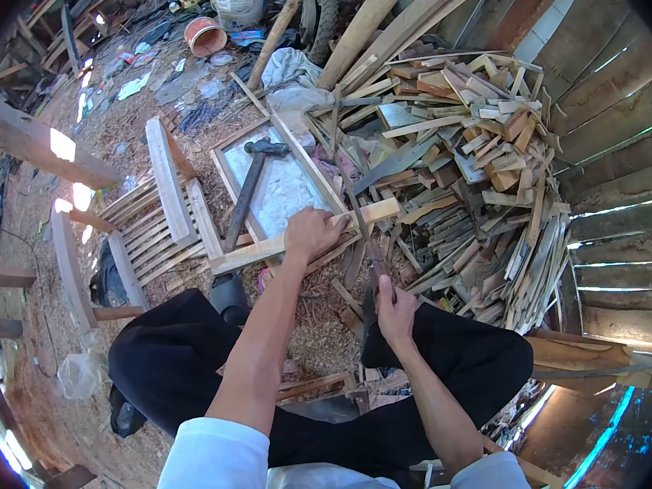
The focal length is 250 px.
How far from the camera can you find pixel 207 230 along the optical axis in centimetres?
68.0

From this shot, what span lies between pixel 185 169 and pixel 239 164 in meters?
0.242

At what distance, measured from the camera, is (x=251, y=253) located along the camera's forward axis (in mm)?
480

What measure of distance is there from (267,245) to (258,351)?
0.268m

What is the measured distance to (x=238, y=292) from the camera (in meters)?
0.674

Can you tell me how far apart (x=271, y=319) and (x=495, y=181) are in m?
0.630

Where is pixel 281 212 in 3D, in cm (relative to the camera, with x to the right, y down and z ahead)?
(-9.6, -6.9, 53.9)

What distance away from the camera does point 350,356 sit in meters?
0.705

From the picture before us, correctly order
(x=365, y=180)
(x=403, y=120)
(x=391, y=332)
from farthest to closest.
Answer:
(x=365, y=180) > (x=403, y=120) > (x=391, y=332)

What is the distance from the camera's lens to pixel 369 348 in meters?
0.676

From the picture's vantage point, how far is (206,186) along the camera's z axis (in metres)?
0.757

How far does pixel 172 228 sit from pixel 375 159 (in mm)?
667

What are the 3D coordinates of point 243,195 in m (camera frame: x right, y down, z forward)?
(-0.175, -0.105, 0.511)

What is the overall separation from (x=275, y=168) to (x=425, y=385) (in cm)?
53.6

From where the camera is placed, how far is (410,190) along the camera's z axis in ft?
2.598

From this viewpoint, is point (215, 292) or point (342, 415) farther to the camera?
point (215, 292)

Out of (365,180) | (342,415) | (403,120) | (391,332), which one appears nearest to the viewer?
(391,332)

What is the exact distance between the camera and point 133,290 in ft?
2.019

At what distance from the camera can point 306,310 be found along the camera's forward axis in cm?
72.6

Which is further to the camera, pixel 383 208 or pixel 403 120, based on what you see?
pixel 403 120

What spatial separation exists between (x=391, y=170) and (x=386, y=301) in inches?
17.88

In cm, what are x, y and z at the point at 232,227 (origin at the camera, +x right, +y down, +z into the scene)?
(-19.2, -3.4, 49.2)
